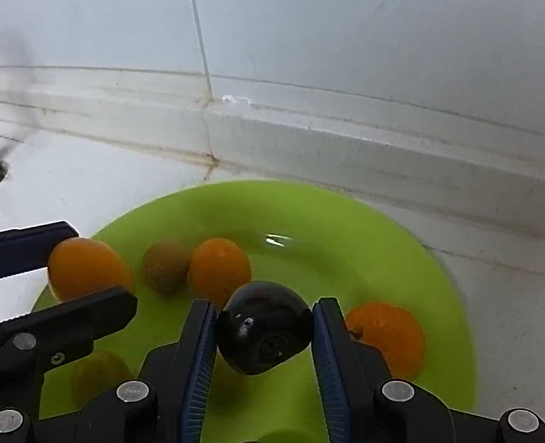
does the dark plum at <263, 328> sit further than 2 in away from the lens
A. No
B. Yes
B
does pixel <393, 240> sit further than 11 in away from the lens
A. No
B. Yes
A
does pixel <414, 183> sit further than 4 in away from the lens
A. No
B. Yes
B
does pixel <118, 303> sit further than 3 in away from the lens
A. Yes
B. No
A
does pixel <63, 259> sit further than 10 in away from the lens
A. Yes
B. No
B
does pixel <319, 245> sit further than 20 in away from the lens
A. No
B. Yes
A
